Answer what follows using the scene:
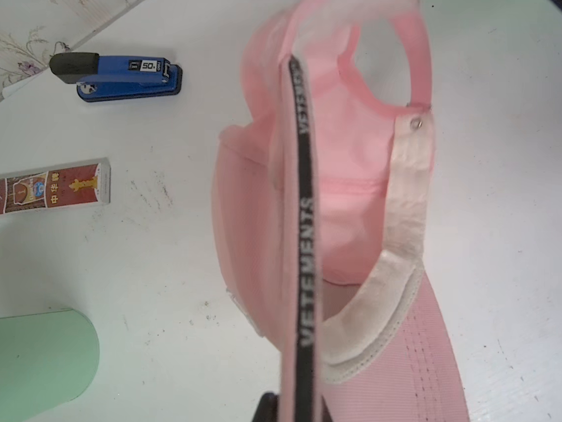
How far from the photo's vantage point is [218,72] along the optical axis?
1.426 feet

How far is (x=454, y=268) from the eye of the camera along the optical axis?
0.33 metres

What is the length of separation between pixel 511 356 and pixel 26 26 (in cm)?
70.7

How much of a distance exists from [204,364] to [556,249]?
381 mm

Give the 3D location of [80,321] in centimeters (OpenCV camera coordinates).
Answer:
(-24.5, 12.6, 41.6)

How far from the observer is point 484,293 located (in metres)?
0.32

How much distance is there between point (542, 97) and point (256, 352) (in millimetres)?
390

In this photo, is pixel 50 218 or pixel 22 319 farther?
pixel 50 218

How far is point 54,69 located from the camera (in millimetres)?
424

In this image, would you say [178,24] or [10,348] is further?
[178,24]

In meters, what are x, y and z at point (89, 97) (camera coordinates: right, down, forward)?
(-0.262, -0.145, 0.471)

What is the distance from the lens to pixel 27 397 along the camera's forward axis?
334mm

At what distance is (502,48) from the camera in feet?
1.15

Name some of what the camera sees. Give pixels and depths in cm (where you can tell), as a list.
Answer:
- blue stapler [123,73]: 41.7 cm
- whitish sweatband [406,211]
- red box [45,187]: 45.7 cm

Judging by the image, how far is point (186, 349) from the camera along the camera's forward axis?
1.276ft

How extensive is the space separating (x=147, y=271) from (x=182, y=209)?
0.08 meters

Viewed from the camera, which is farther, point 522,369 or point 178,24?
point 178,24

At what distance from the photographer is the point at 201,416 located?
373 millimetres
